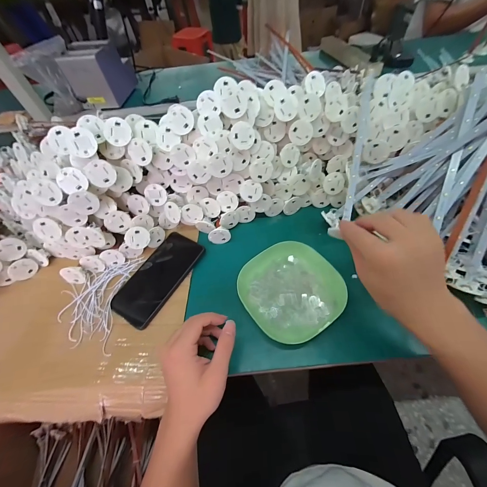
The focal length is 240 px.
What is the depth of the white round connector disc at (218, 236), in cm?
42.2
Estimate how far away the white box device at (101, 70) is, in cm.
75.7
